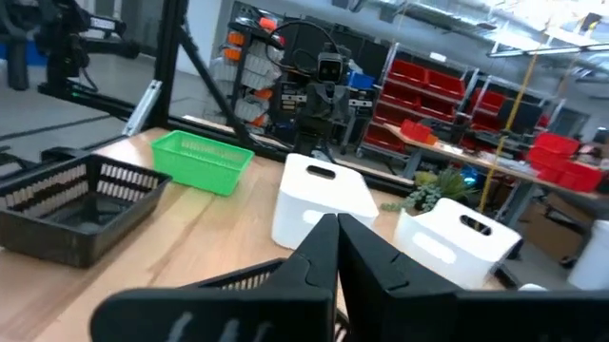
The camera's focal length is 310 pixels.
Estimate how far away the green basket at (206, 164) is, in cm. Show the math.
Actual size: about 14.0 cm
Edge pixels: (152, 148), (240, 174)
Apparent size = sqrt((240 - 152)^2 + (174 - 148)^2) = 92 px
Distance = focal length * actual size / apparent size = 310 * 14.0 / 92 = 47.2 cm
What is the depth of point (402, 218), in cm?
44.1
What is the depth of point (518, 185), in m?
2.712
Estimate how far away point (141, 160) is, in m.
0.536
